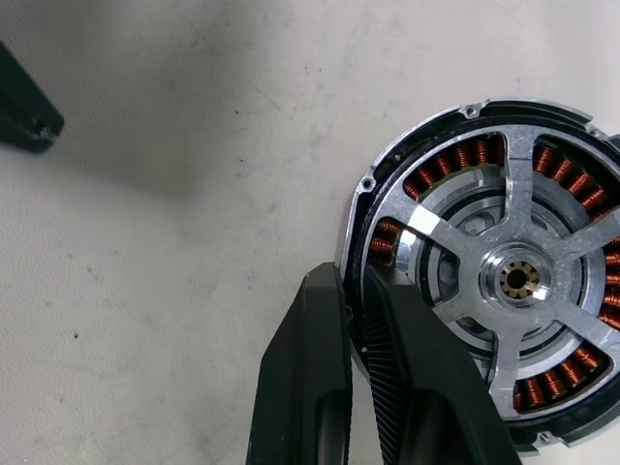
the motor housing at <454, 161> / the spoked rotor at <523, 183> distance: 0.017 m
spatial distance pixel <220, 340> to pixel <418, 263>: 0.062 m
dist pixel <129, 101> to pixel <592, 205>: 0.129 m
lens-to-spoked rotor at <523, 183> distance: 0.094 m
